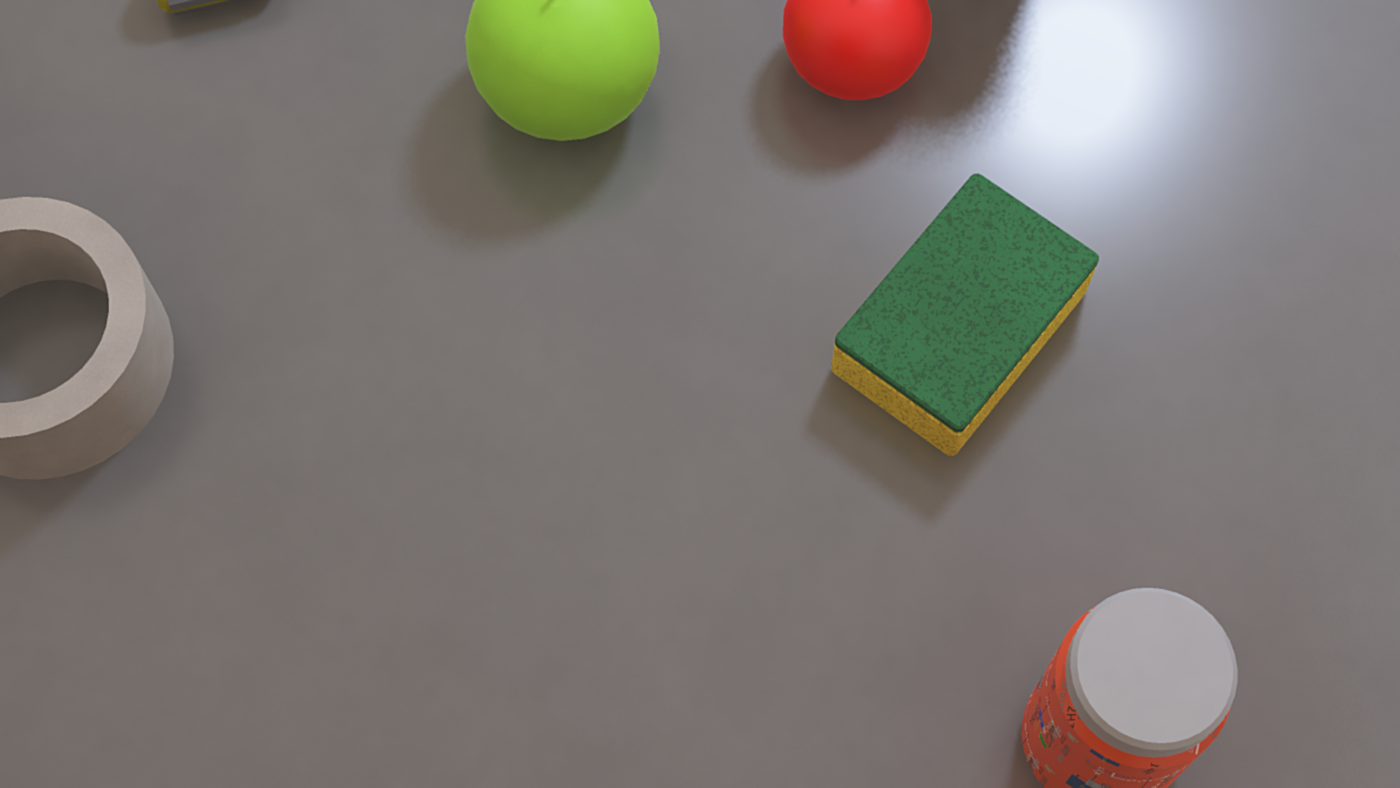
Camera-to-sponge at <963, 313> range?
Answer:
0.85 metres
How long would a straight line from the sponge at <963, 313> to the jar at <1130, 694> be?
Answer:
0.20 metres
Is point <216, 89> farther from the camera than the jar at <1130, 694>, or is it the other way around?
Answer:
point <216, 89>
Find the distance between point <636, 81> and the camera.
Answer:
0.88 metres
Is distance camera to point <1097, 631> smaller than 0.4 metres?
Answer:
no
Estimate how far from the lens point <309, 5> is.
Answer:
0.95 metres
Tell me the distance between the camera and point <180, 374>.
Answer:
0.88 metres
